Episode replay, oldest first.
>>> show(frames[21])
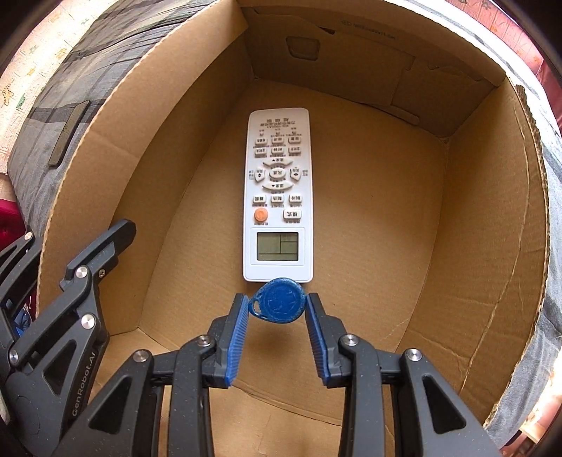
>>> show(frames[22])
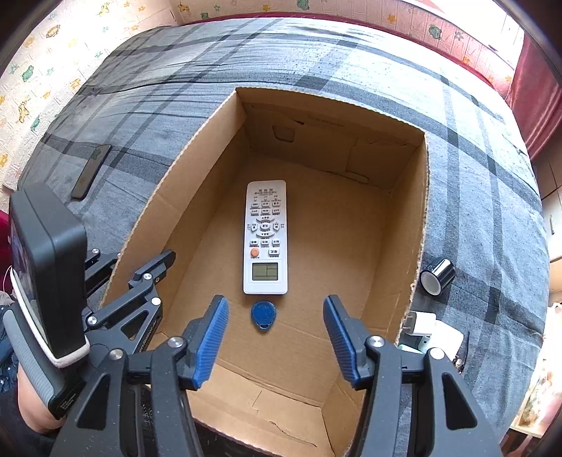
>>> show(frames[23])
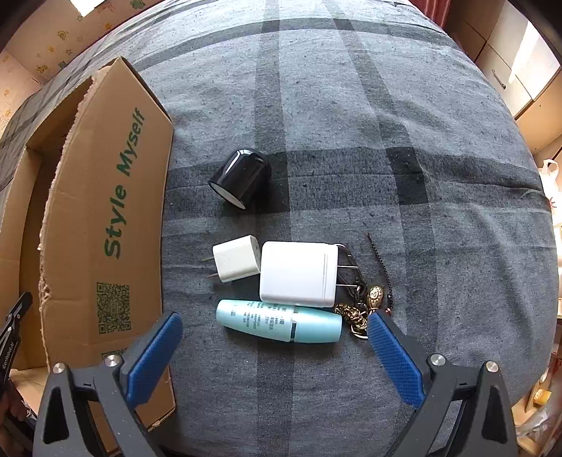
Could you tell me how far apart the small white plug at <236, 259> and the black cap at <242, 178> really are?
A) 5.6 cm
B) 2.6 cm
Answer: A
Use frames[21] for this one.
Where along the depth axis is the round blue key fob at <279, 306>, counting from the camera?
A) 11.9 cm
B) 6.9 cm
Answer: A
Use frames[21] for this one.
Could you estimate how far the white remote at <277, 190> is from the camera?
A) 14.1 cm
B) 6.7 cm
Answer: A
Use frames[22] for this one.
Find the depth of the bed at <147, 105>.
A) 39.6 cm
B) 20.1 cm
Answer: A
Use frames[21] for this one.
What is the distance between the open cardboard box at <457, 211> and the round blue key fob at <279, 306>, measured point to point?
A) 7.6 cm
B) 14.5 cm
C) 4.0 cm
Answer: B
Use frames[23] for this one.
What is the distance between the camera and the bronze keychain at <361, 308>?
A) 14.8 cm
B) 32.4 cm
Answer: A
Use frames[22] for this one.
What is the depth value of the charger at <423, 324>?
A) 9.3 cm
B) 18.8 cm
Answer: B
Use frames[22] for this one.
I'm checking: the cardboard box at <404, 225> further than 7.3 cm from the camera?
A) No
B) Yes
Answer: B
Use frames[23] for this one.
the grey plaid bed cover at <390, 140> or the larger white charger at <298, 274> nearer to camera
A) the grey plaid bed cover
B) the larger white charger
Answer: B
